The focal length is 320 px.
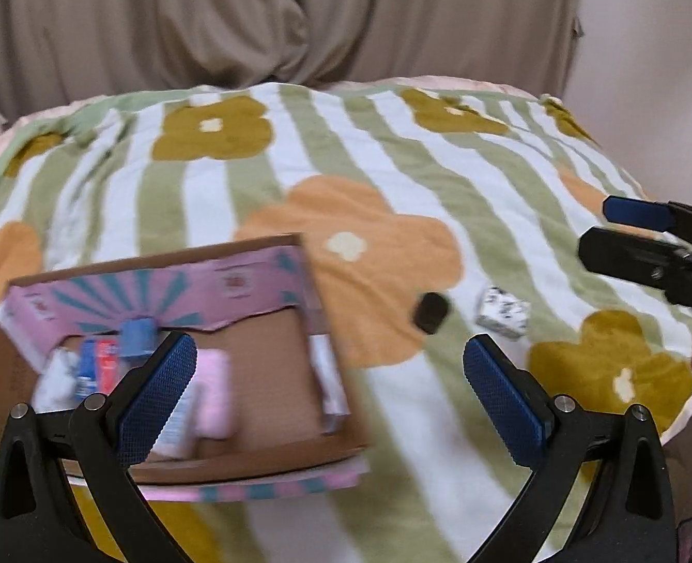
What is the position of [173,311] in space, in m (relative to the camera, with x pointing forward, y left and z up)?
(0.266, 0.159, -0.031)

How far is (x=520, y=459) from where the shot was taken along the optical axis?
0.068m

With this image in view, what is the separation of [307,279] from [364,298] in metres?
0.117

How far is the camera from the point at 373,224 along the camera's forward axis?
40.1 centimetres

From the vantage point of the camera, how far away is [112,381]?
0.223 m

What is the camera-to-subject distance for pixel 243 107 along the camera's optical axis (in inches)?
22.99

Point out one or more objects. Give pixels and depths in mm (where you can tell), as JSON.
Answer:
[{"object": "cardboard box", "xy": [248, 456]}, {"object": "white patterned packet", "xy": [504, 314], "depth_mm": 325}]

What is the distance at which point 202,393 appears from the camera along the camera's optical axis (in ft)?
0.740

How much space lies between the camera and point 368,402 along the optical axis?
0.912ft

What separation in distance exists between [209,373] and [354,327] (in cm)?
14.7

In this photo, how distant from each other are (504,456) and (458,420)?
0.062 meters

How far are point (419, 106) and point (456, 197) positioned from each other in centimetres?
37.6

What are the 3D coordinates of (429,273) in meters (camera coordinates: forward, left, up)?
(0.365, -0.098, 0.008)

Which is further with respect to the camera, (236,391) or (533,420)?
(236,391)

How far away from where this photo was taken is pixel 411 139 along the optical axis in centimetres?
55.1

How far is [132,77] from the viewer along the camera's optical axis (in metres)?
0.599

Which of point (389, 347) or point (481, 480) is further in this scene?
point (389, 347)

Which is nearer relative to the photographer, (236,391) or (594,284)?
(236,391)
